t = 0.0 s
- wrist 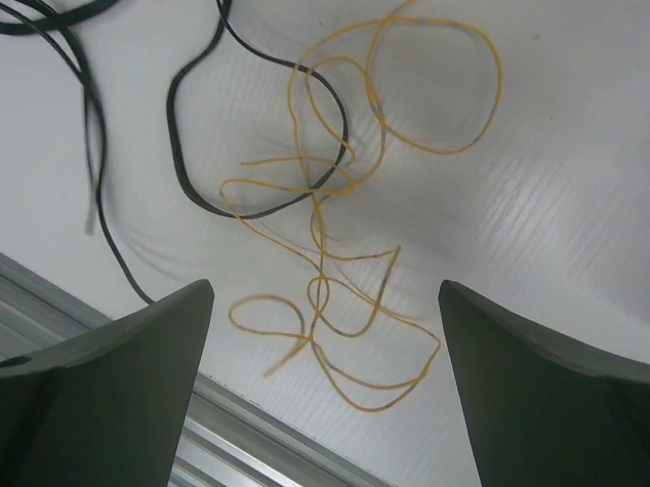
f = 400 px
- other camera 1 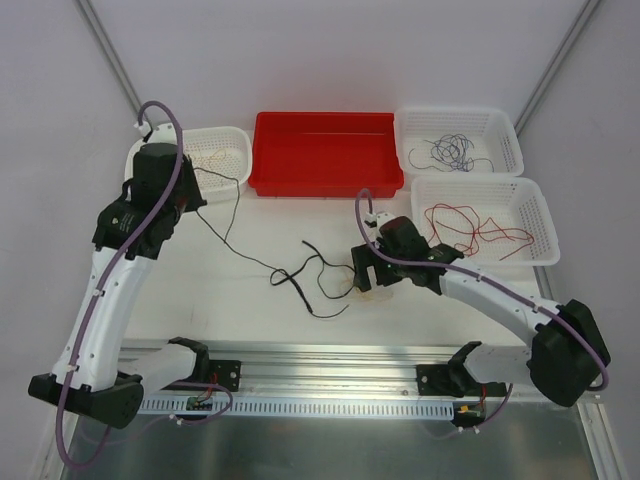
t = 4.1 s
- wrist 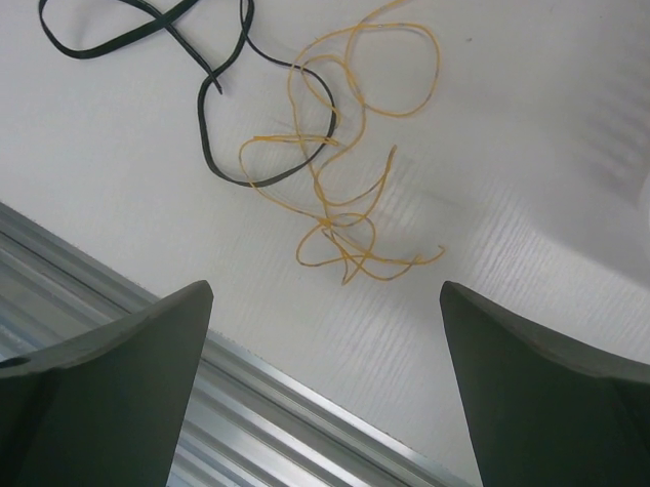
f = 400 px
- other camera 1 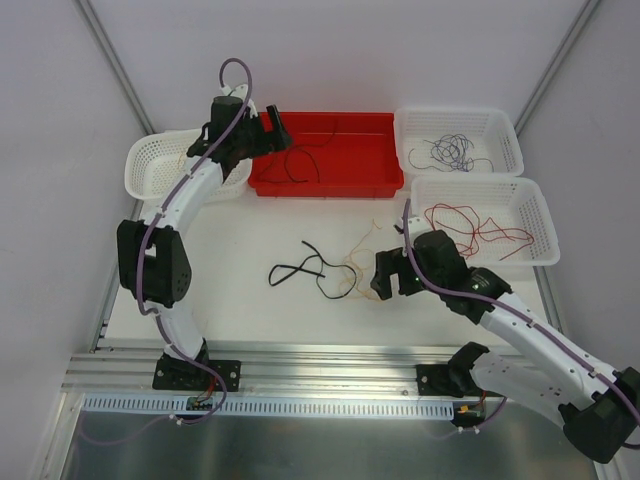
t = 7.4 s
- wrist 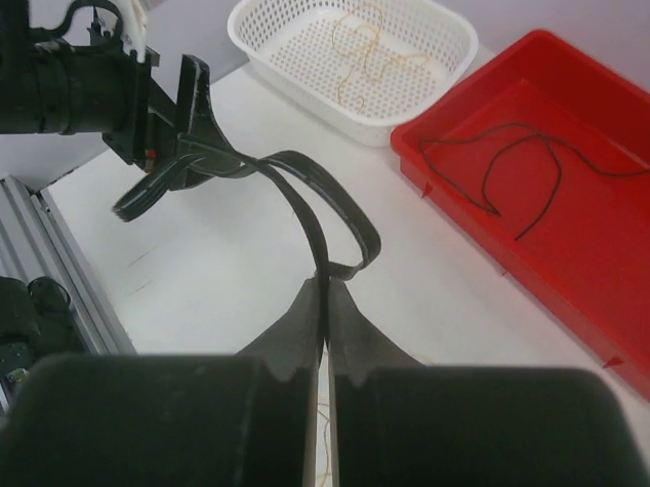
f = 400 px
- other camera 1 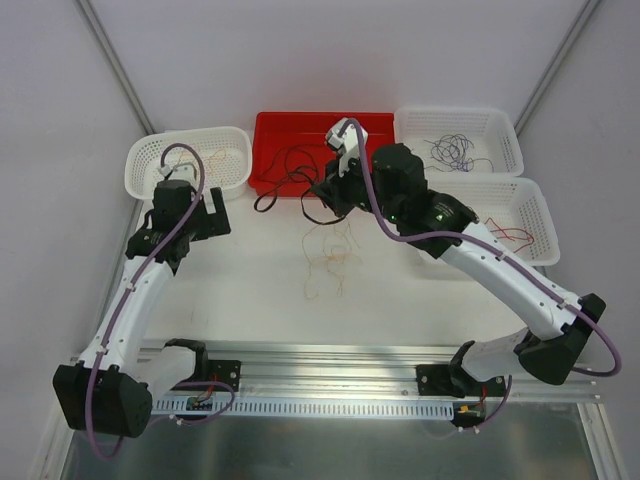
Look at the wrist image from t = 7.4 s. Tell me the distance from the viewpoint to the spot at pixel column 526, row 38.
Its depth is about 558 millimeters.
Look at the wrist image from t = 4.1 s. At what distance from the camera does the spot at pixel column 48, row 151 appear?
Looks like 332 millimeters.
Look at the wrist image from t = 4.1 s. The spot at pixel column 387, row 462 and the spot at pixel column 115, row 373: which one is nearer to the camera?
The spot at pixel column 115, row 373 is the nearer one.
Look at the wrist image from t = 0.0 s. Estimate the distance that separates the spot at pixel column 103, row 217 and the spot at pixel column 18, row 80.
I get 94 millimeters.
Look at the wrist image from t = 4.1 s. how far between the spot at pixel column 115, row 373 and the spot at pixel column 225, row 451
I get 269 millimeters.
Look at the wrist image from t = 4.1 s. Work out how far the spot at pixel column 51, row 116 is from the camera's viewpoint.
328 millimeters, roughly.
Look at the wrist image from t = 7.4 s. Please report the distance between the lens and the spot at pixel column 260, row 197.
Depth: 576 millimeters.
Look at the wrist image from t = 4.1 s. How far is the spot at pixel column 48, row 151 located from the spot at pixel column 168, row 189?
Roughly 119 millimeters in a straight line.
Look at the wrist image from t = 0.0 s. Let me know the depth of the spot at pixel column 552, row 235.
About 195 millimeters from the camera.
